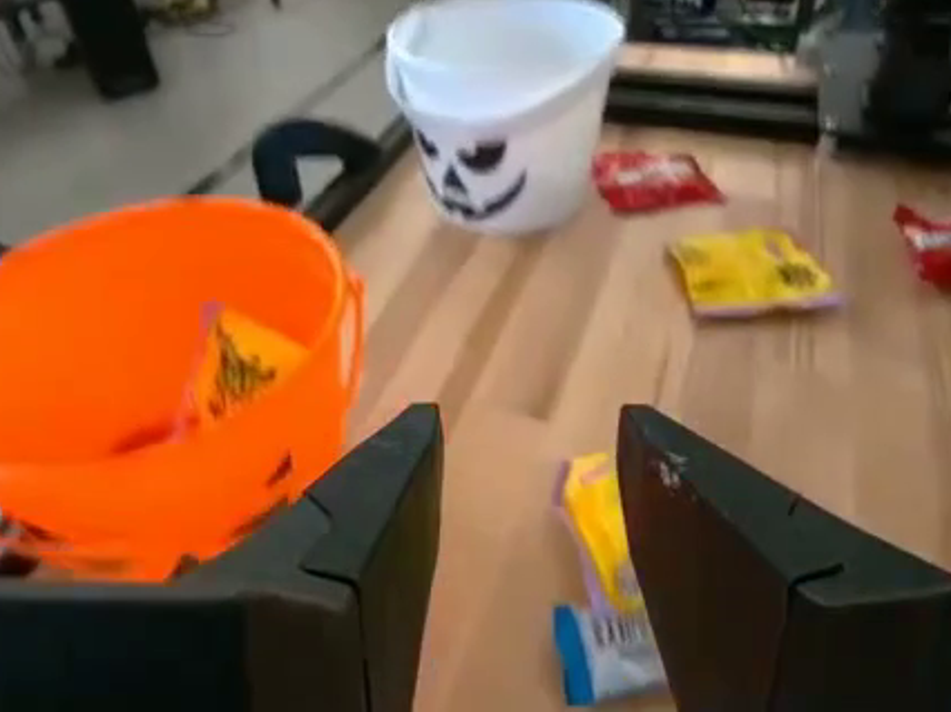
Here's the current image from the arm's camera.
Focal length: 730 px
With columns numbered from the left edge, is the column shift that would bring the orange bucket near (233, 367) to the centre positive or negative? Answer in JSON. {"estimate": "positive"}
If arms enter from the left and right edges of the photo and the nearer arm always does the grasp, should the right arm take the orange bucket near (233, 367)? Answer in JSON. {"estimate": "no"}
